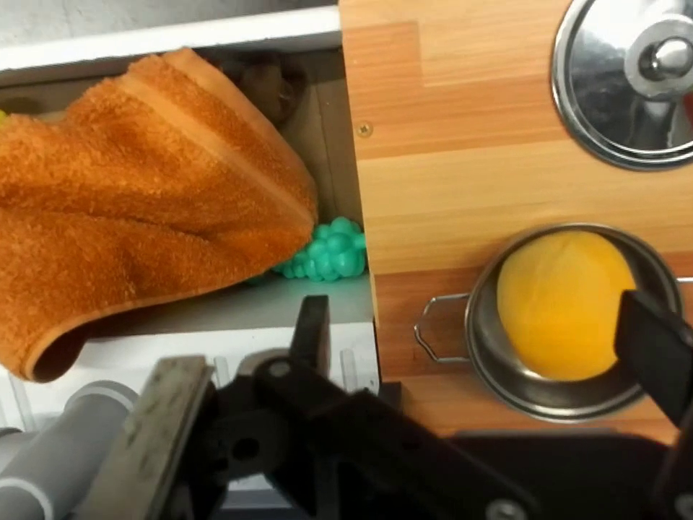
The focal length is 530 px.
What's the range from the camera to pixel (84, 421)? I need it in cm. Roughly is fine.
Maybe 31 cm.
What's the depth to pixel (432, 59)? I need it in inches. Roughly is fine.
The camera is 10 in from pixel (432, 59).
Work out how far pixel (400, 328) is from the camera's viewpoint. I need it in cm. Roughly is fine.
About 29 cm.
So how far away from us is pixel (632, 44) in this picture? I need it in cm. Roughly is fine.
It's about 24 cm away.
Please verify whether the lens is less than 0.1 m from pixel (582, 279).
no
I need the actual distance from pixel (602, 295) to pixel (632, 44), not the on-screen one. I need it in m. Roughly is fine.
approx 0.12 m
